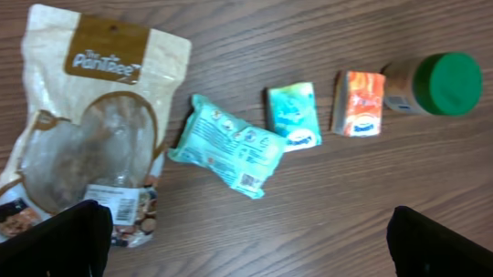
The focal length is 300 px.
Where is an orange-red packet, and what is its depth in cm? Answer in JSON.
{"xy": [356, 122], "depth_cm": 34.1}
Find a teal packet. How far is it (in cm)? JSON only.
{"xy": [225, 145], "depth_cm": 31.9}
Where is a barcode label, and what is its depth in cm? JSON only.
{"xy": [116, 198], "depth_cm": 28.9}
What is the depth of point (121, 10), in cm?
31.2
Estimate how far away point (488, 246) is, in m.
0.429
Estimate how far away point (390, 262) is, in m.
0.397
